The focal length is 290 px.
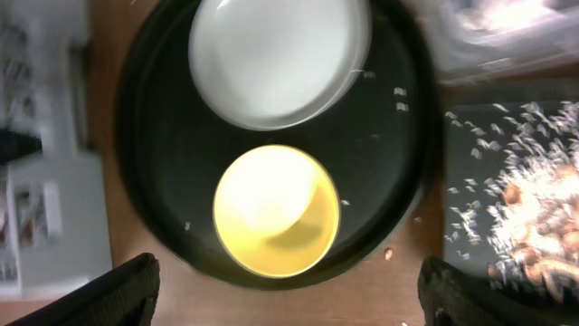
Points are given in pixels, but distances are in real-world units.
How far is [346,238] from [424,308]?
0.21 m

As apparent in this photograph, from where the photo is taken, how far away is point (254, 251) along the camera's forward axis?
302mm

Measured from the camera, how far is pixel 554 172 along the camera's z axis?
0.25 m

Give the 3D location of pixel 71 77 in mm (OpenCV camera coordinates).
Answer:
(-277, -109, 375)

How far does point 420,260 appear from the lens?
0.922ft

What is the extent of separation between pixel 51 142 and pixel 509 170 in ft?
1.57

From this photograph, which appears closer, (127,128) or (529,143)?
(529,143)

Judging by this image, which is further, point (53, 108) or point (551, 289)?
point (53, 108)

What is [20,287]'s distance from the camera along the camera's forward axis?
28.8cm

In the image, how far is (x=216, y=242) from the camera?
1.108 feet

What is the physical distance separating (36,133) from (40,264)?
0.14m

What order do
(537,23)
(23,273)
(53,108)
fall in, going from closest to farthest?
1. (537,23)
2. (23,273)
3. (53,108)

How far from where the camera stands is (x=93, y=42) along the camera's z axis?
0.40m

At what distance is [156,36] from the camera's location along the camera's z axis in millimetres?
352

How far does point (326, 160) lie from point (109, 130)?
29.2 cm

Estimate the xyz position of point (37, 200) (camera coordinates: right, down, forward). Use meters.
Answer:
(-0.270, 0.042, 0.315)

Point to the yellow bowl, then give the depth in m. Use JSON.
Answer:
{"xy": [272, 213], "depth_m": 0.309}

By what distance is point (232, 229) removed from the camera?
0.30m
